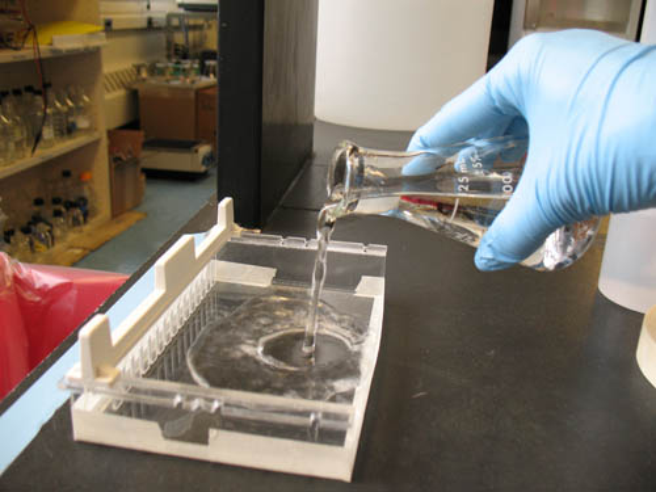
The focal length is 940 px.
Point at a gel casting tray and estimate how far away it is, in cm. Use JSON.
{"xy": [225, 364], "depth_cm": 39.1}
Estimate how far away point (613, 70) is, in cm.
35.5
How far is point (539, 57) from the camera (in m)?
0.39
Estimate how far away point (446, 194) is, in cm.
42.9
